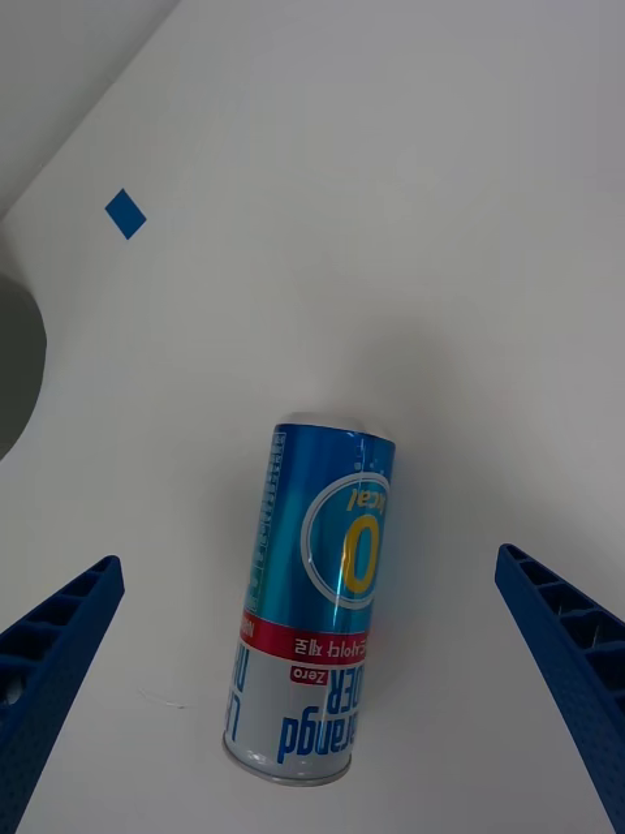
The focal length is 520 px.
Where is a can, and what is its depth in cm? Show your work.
Position in the image: (320, 587)
Endpoints: (281, 782), (337, 427)
Span in pixels = sqrt((337 - 281)^2 + (782 - 427)^2) = 359 px
Actual span: about 12.8 cm
Distance from the camera = focal length * actual span / span in pixels = 520 * 12.8 / 359 = 18.5 cm
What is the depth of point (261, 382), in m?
0.272
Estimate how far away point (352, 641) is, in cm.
19.1
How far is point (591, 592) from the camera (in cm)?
19.6
